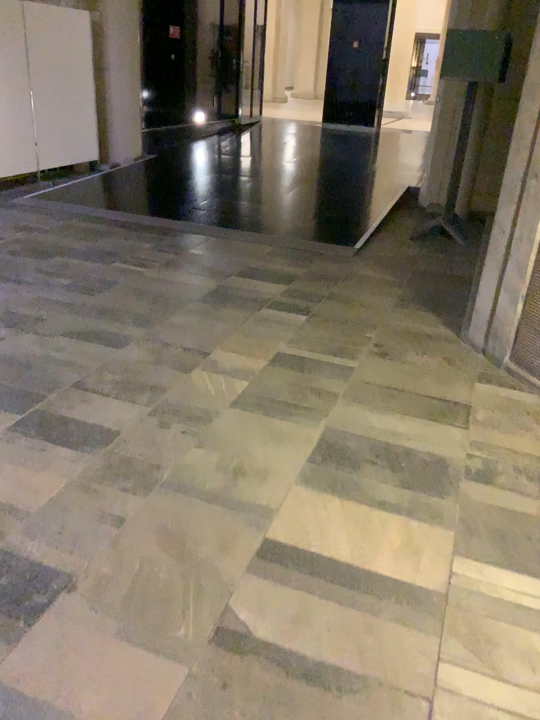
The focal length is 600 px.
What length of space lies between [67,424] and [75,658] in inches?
45.8

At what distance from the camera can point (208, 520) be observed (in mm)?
2064

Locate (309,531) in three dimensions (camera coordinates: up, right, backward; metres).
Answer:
(-0.61, 0.14, -2.04)

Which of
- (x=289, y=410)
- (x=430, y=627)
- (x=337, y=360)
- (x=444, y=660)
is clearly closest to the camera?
(x=444, y=660)

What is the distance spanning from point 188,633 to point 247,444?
3.11 feet

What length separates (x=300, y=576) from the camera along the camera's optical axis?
1860mm

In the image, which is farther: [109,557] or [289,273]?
[289,273]

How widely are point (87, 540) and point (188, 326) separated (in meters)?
1.80

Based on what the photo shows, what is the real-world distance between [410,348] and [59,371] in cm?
195

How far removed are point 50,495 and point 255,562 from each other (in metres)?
0.79

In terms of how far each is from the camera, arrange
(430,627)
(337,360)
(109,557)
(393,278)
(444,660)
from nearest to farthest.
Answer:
1. (444,660)
2. (430,627)
3. (109,557)
4. (337,360)
5. (393,278)

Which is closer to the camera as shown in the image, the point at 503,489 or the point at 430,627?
the point at 430,627

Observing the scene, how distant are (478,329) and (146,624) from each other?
8.15ft

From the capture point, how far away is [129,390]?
2.84m

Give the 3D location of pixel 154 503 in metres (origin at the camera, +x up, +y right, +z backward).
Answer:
(-0.54, -0.41, -2.13)

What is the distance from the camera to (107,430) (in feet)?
8.30

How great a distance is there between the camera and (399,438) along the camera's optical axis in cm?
261

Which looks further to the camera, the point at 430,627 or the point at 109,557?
the point at 109,557

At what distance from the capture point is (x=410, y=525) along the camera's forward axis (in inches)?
82.7

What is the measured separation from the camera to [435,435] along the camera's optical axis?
8.69 ft

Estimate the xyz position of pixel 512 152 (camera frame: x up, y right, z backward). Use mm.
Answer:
(999, 1212, -2984)

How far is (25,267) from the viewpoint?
14.5 ft

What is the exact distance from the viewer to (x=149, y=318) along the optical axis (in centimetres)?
365
